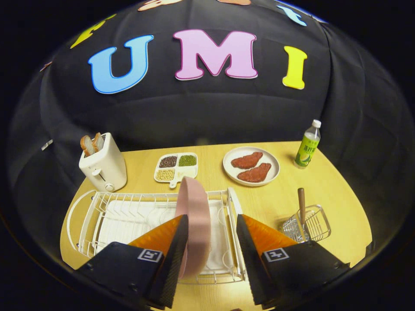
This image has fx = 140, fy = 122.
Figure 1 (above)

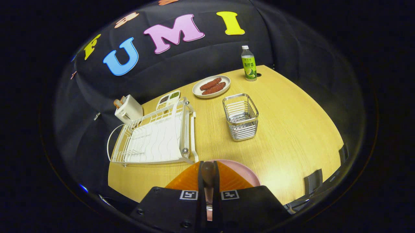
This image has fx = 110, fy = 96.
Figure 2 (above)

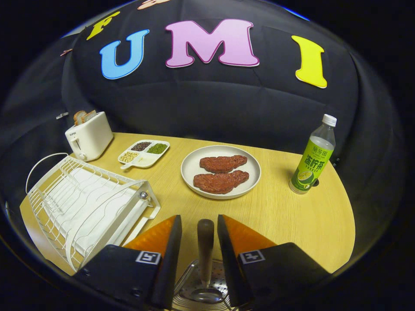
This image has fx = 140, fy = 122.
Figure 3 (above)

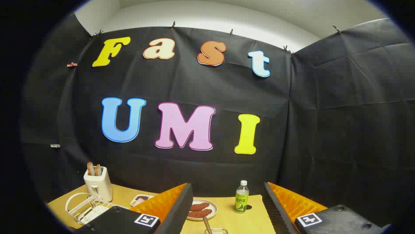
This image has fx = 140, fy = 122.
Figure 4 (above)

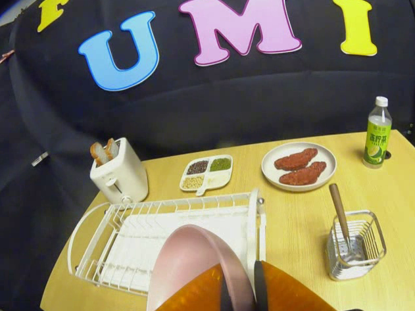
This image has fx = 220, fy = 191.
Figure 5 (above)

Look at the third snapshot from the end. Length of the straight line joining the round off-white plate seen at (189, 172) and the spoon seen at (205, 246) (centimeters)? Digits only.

25.6

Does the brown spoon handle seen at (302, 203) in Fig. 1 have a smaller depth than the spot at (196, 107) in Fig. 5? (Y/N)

Y

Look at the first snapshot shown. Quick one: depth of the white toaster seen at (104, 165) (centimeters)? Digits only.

34.6

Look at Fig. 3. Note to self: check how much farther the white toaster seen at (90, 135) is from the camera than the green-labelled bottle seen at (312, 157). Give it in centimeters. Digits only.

14.5

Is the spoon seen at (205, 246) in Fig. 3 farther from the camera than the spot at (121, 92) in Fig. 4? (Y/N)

N

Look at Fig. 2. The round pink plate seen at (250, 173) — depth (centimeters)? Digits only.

20.9

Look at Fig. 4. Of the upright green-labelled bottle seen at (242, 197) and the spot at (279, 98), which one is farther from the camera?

spot at (279, 98)

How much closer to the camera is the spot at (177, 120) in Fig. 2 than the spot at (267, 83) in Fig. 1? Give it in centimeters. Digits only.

9.4

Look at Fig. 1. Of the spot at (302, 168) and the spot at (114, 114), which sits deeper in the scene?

spot at (114, 114)

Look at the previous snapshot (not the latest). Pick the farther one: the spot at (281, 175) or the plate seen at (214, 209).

spot at (281, 175)

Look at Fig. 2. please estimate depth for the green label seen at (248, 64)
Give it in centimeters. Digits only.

38.7

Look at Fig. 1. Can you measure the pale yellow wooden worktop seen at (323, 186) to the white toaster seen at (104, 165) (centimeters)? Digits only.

72.8

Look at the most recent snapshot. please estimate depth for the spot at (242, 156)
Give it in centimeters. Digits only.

66.4

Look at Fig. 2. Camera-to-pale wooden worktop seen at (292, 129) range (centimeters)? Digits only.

25.0

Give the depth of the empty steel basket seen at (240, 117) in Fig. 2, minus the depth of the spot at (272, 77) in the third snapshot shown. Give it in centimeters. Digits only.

-5.3

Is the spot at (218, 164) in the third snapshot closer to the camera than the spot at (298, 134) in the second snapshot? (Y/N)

N

